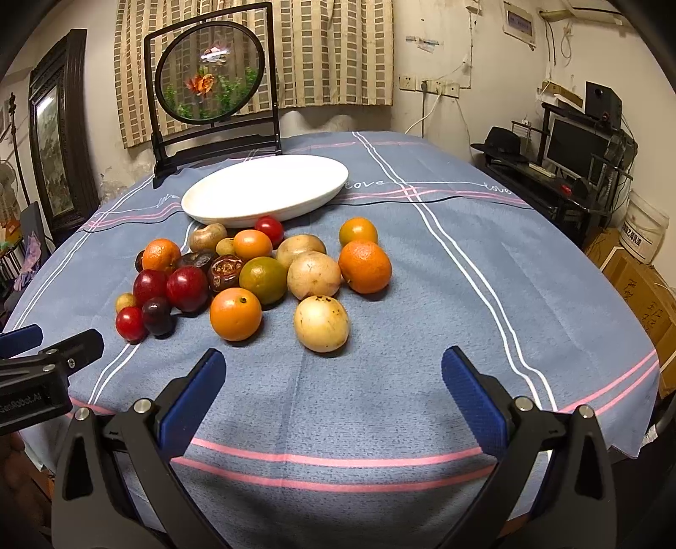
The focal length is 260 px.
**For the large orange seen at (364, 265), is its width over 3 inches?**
Nope

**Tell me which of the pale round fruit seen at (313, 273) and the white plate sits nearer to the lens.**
The pale round fruit

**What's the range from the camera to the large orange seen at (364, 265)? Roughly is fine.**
8 inches

